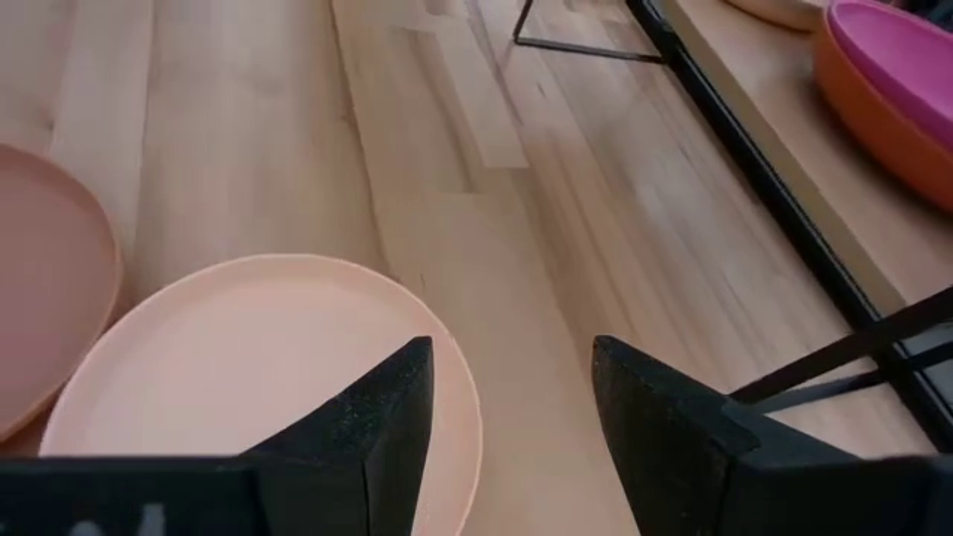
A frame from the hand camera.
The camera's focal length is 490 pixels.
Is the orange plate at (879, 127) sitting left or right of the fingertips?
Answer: right
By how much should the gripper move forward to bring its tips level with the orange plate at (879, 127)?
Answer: 5.9 in
